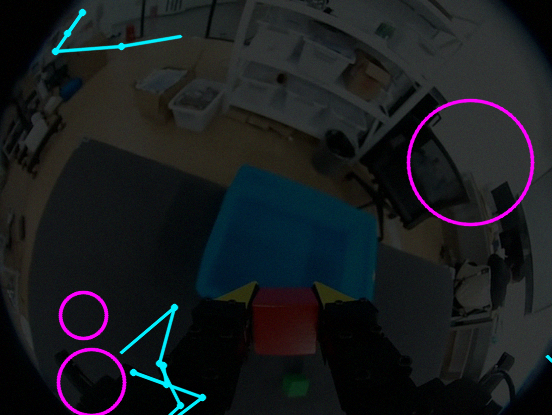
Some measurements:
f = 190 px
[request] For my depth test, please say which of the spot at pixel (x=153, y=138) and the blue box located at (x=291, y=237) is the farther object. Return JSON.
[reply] {"answer": "spot at pixel (x=153, y=138)"}
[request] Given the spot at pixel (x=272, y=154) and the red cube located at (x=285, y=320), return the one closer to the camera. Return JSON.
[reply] {"answer": "red cube located at (x=285, y=320)"}
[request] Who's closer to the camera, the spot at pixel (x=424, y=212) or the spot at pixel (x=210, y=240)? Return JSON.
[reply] {"answer": "spot at pixel (x=210, y=240)"}
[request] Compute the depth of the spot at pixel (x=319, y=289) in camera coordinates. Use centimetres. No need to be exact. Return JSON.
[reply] {"answer_cm": 10}
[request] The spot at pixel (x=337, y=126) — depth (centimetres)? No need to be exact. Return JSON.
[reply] {"answer_cm": 121}
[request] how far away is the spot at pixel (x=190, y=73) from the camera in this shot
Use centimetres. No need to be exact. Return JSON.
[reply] {"answer_cm": 105}
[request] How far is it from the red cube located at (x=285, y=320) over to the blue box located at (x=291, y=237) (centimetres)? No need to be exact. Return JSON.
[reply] {"answer_cm": 21}
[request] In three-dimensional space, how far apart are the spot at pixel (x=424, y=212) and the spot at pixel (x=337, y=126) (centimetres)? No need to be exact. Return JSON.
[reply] {"answer_cm": 82}
